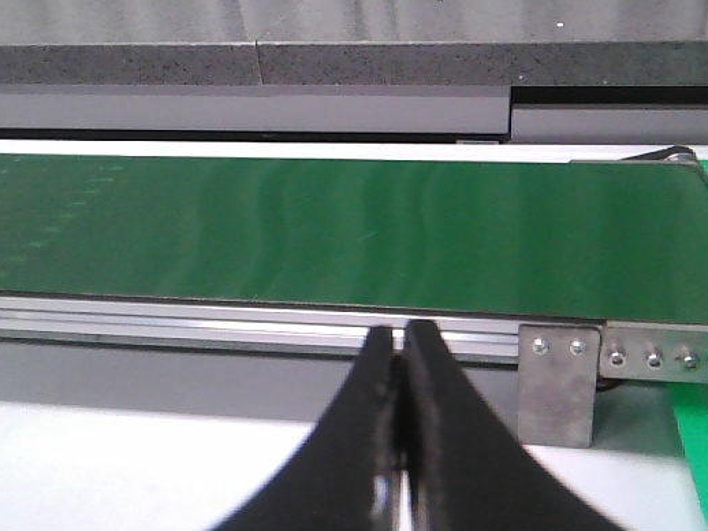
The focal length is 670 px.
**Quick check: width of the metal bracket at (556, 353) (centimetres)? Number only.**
3.3

